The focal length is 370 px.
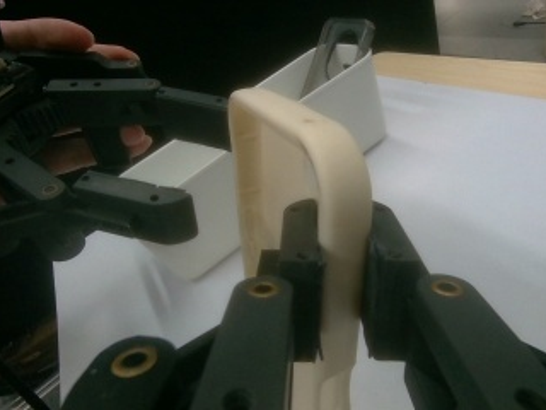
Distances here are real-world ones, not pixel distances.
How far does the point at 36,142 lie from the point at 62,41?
2.07 inches

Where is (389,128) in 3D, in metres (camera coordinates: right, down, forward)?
(0.130, -0.084, 0.402)

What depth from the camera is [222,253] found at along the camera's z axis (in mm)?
354

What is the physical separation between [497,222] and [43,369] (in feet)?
4.96

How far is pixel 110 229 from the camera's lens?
15.1cm

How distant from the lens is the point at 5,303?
3.919ft

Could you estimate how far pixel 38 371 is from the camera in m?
1.31

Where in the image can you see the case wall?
(328, 257)

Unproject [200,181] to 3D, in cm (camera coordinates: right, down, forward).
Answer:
(-5.9, -1.9, 31.3)

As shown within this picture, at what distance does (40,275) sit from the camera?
47.92 inches

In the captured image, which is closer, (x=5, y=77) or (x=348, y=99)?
(x=5, y=77)

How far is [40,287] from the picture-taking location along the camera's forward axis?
123.2 centimetres

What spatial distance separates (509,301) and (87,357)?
34.9 centimetres

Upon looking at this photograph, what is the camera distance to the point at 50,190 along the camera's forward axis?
0.472ft

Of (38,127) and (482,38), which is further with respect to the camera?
(482,38)

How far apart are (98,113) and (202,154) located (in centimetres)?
21.5

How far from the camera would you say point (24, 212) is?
143 mm

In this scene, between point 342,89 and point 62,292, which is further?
point 62,292
